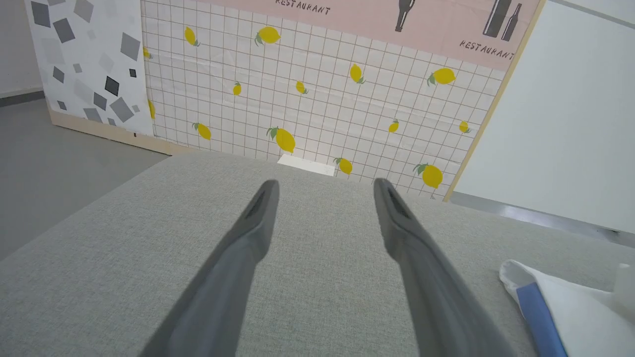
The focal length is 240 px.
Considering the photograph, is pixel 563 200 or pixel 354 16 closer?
pixel 354 16

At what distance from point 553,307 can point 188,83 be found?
3.647ft

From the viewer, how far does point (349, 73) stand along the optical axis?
0.83m

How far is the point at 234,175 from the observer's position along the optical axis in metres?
0.42

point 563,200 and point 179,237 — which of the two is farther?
point 563,200

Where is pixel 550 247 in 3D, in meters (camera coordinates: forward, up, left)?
(0.378, -0.127, -0.383)

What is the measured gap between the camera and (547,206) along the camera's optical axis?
112.4 centimetres

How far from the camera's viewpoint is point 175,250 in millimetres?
258

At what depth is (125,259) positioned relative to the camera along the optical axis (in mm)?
238

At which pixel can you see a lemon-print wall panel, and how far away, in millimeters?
[323,98], 884 millimeters

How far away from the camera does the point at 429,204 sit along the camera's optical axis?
444 mm

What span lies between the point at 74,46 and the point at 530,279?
59.21 inches

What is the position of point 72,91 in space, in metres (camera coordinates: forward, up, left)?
(1.022, 0.342, 1.061)

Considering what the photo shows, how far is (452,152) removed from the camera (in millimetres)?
896

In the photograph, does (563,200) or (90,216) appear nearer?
(90,216)

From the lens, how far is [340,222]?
342mm

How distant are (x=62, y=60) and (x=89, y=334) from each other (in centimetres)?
131.2

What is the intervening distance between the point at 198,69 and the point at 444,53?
85.8 centimetres
